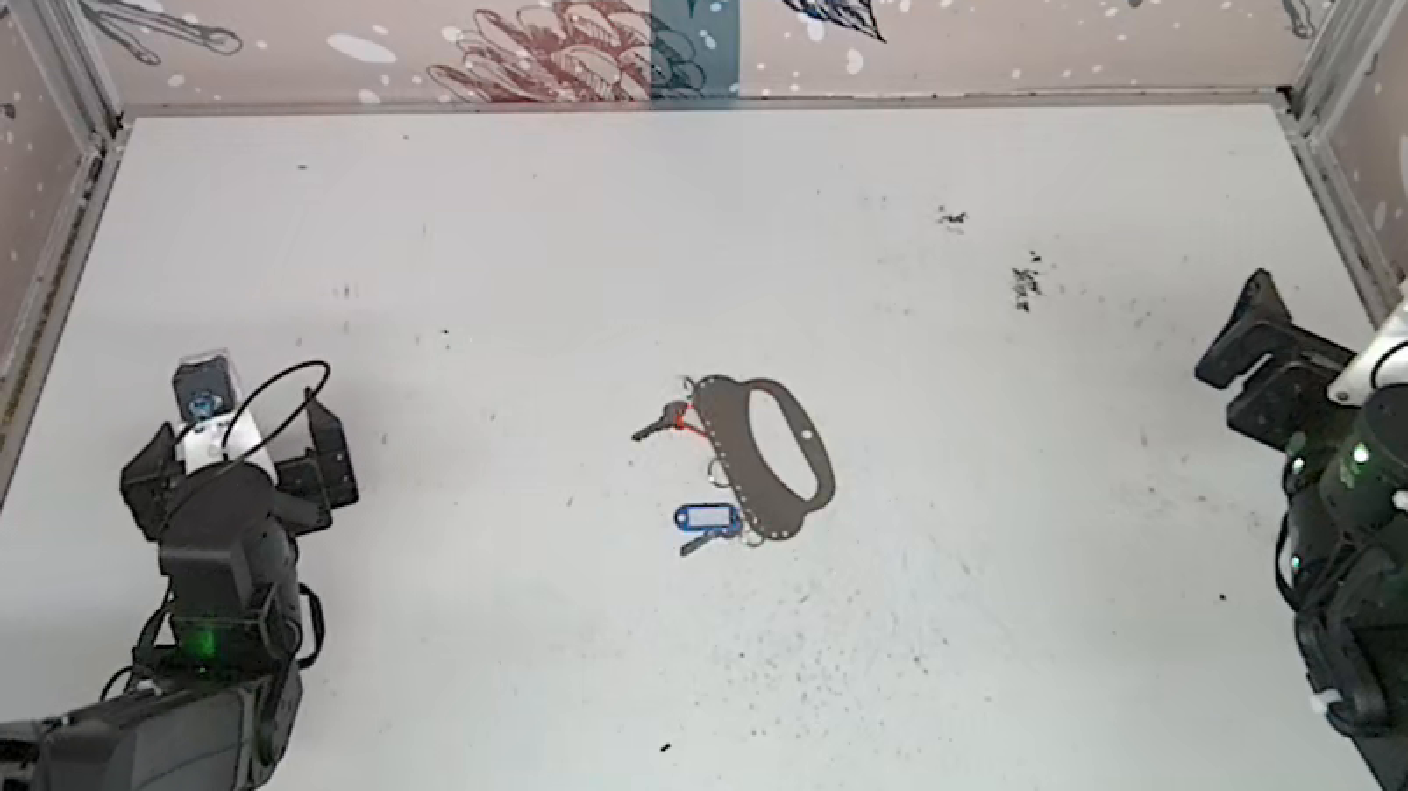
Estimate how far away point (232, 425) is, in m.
0.766
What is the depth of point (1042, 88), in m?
1.293
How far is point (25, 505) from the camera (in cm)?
99.7
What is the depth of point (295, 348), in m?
1.083
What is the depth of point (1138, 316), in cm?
108.2
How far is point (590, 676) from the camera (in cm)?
89.3
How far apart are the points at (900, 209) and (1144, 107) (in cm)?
30.1
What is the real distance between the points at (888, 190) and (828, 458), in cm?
29.1
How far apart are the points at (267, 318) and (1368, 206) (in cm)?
102.0
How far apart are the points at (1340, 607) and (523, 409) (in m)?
0.600
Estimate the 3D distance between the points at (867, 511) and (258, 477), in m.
0.472
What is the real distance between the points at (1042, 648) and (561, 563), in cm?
35.1
